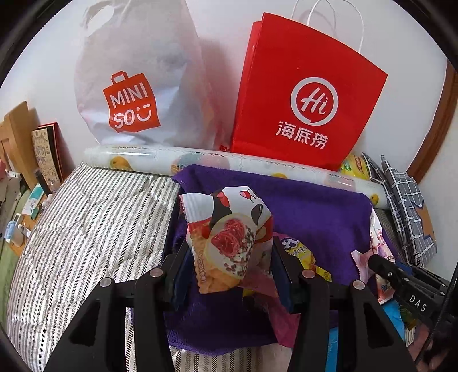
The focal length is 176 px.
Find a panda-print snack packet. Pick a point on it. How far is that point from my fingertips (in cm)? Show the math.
Where the fingertips would meet: pixel (231, 240), depth ≈ 13.1 cm
Panda-print snack packet: pixel (229, 240), depth ≈ 9.0 cm
Ahead = object depth - fingertip depth = 9.0 - 13.1 = -4.1 cm
Right of the fingertips ≈ -0.1 cm
Down from the fingertips ≈ -1.1 cm
Total distance = sqrt(ahead^2 + right^2 + down^2) = sqrt((-4.1)^2 + (-0.1)^2 + (-1.1)^2) = 4.2 cm
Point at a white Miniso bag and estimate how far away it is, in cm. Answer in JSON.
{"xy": [138, 85], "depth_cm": 17.9}
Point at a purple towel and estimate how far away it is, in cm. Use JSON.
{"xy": [321, 217], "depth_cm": 25.5}
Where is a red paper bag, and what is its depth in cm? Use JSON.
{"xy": [306, 94], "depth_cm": 22.1}
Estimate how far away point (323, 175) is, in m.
0.270
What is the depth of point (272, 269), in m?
0.098
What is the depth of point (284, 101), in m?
0.235
